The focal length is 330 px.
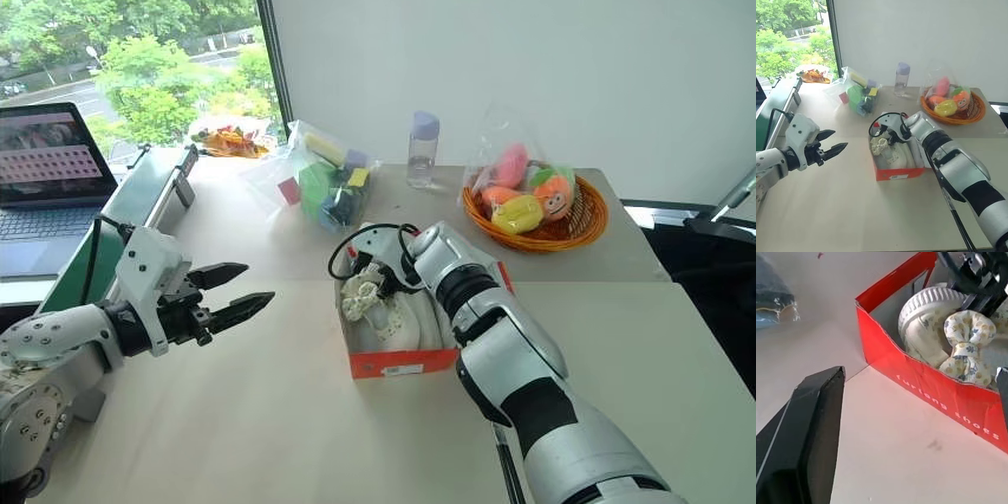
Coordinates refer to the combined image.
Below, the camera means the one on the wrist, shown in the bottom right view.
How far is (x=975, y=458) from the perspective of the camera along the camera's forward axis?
0.875ft

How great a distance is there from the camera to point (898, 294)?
1.062 ft

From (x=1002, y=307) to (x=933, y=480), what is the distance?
0.156 m

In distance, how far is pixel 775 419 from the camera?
72 millimetres

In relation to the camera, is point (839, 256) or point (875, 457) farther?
point (839, 256)

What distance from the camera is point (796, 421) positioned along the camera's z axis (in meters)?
0.071

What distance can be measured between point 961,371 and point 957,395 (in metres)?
0.019

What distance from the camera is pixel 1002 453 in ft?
0.878

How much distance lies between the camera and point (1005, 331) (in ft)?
0.907

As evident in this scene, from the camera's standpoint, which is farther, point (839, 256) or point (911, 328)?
point (839, 256)

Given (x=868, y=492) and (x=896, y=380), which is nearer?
(x=868, y=492)

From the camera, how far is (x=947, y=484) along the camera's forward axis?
0.840ft

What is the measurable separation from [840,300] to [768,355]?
4.40 inches

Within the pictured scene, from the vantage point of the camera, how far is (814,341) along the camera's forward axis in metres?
0.366

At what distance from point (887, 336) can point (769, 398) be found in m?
0.132

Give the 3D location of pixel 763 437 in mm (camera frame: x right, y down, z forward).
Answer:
(-24, 12, 69)

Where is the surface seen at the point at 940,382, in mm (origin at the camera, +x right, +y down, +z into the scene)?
(46, 3, 263)
